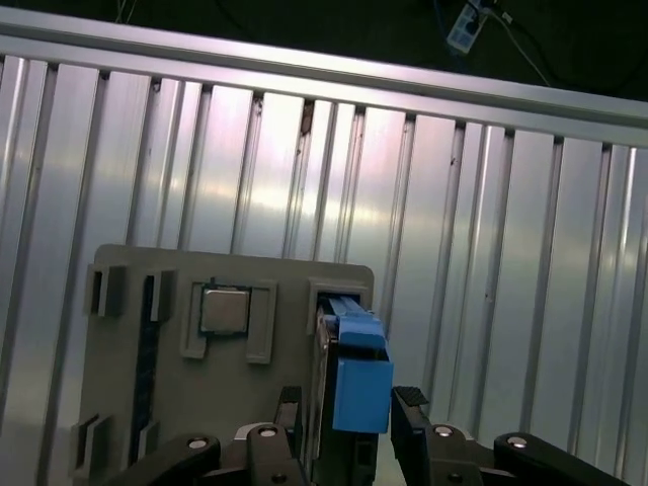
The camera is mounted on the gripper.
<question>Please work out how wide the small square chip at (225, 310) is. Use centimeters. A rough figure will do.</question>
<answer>3 cm.</answer>
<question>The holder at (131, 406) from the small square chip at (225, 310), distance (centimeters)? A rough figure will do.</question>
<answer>9 cm.</answer>
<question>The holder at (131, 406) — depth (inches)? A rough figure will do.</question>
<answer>10 in.</answer>
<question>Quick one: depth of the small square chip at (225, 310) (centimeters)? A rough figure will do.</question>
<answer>29 cm.</answer>
